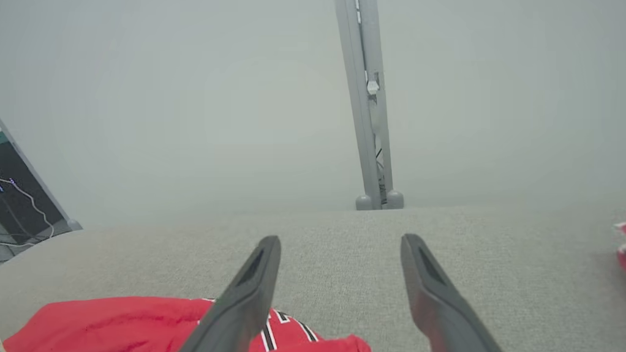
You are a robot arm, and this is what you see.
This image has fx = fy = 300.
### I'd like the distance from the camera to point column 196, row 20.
approx. 65.7 cm

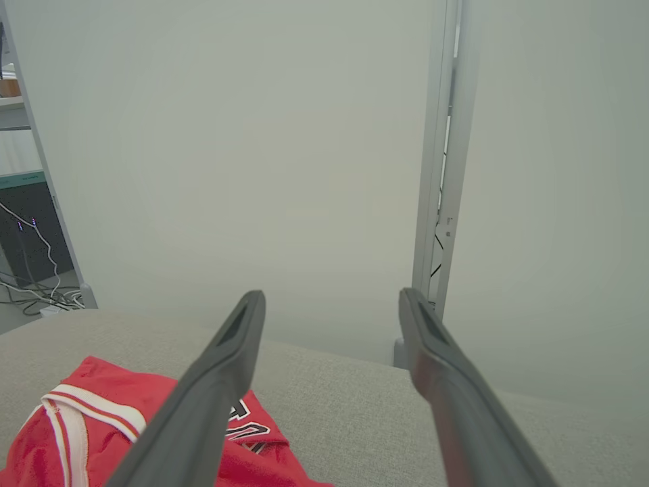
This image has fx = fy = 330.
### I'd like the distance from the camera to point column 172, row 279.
approx. 89.4 cm

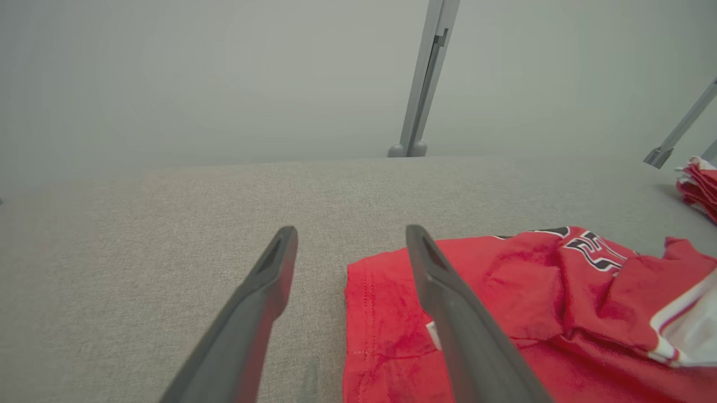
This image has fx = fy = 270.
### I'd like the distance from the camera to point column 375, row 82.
approx. 60.8 cm

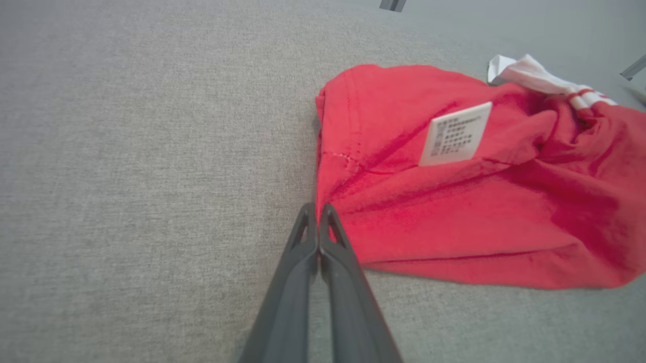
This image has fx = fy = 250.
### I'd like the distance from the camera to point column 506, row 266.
approx. 14.6 cm

